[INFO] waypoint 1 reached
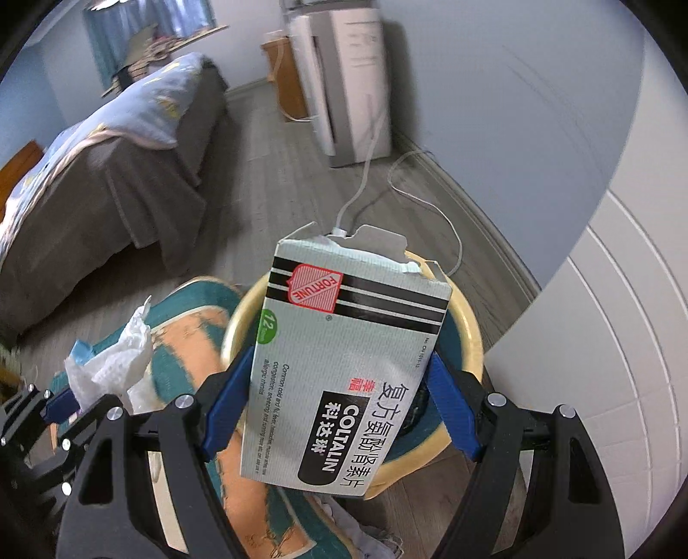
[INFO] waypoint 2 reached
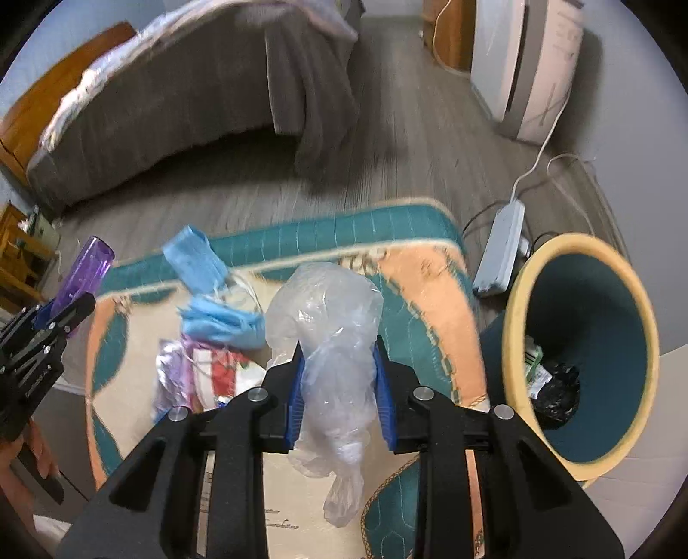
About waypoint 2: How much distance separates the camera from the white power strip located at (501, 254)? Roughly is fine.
roughly 0.43m
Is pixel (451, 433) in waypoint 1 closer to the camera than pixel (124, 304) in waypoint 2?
yes
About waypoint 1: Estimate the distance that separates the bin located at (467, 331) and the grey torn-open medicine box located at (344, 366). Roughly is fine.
roughly 0.18m
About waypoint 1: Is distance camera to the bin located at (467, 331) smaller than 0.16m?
no
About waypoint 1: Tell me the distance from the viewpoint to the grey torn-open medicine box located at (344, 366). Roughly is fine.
roughly 0.10m
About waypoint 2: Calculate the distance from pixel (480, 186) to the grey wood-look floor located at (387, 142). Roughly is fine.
roughly 0.29m
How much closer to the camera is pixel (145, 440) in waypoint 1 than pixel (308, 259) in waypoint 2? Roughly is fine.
0.20m
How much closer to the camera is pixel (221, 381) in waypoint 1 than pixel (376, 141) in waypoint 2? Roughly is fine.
0.60m
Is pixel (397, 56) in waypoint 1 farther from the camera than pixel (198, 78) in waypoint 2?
yes
